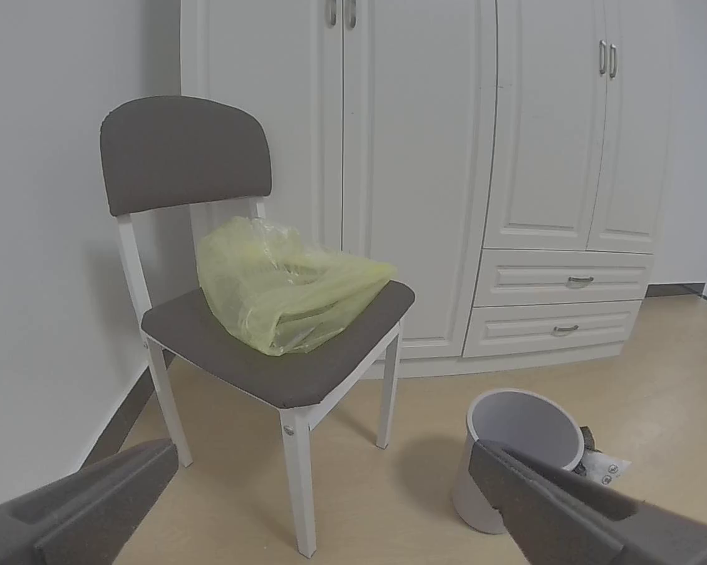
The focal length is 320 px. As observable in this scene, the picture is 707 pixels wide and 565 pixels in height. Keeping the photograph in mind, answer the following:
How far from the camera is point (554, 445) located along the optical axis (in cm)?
56.8

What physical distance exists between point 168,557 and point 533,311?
118.0 centimetres

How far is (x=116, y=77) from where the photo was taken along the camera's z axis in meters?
0.642

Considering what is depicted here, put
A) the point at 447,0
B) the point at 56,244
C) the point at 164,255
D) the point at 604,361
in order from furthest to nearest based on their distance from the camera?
the point at 604,361, the point at 164,255, the point at 447,0, the point at 56,244

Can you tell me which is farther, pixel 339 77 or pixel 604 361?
pixel 604 361

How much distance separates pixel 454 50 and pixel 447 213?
420 millimetres

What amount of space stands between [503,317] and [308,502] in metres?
0.816

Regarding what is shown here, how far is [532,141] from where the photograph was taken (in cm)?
80.0

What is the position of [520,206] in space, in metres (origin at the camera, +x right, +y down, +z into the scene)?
(0.478, -0.216, 0.865)

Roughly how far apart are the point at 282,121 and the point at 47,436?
0.869 m

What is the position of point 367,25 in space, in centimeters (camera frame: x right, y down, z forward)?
(4.4, -61.4, 65.5)

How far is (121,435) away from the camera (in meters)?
0.681

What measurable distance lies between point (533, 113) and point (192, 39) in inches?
35.28

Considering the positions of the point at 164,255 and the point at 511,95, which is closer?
the point at 511,95

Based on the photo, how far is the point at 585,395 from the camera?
95.0cm

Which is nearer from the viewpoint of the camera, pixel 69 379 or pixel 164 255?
pixel 69 379

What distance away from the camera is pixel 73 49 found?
463 mm

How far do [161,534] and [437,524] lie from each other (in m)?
0.574

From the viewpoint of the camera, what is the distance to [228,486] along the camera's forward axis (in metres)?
0.629

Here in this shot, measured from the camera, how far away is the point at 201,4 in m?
0.582

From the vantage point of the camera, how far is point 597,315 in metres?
1.046

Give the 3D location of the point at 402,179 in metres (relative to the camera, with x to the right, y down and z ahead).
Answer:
(0.128, -0.262, 0.806)

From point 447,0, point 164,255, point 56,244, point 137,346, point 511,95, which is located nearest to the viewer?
point 56,244
